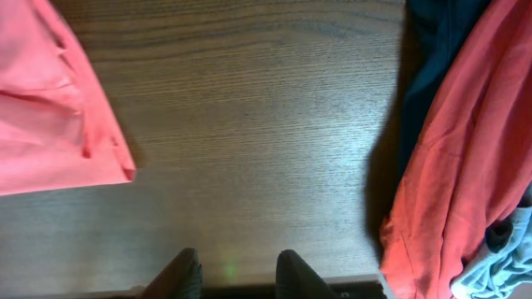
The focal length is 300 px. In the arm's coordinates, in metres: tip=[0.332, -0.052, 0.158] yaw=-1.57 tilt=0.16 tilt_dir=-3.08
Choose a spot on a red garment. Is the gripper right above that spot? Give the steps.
Red garment: pixel (470, 171)
Going straight down, the gripper lands at: (235, 78)
Error right in the picture ≈ 0.178 m
Error up in the picture ≈ -0.056 m
Picture right, in the arm's axes = (cos(yaw), sin(yaw)) = (cos(-1.57), sin(-1.57)) = (0.001, -1.000)
Picture up, in the arm's axes = (-sin(yaw), cos(yaw)) = (1.000, 0.001)
Move = error right * picture right + error up * picture up = 0.178 * (0.001, -1.000) + (-0.056) * (1.000, 0.001) = (-0.056, -0.178) m
Target = tip + move = (0.332, -0.052) + (-0.056, -0.178) = (0.276, -0.230) m
Length of the move = sqrt((-0.056)^2 + (-0.178)^2) = 0.187 m
Lined up (within 0.02 m)? 0.187 >= 0.02, so no
